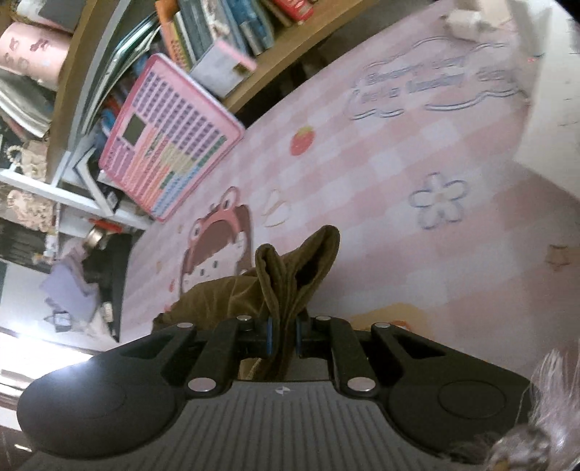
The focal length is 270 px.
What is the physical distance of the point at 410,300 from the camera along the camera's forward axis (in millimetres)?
159

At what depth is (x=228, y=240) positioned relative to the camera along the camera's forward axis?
345 millimetres

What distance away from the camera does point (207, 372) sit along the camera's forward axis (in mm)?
60

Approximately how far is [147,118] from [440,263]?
482 millimetres

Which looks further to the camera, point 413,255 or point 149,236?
point 149,236

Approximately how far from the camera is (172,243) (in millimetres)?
502

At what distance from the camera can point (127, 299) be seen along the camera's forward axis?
27.90 inches

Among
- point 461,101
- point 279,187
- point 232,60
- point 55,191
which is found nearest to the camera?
point 461,101

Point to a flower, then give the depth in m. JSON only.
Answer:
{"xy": [439, 199], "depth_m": 0.161}

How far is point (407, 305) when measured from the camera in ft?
0.526

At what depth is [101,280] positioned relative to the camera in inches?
29.36

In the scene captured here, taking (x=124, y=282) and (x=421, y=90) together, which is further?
(x=124, y=282)

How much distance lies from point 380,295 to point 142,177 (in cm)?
50.8

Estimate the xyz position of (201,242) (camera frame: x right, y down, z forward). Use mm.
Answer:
(-123, 2, 406)

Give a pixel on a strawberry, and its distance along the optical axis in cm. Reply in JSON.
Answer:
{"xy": [301, 140], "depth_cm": 29.0}

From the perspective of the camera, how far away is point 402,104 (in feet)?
0.657

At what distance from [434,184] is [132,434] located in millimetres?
205

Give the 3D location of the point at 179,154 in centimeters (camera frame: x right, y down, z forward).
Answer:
(-18.2, -15.5, 44.4)

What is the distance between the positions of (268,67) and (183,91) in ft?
0.457
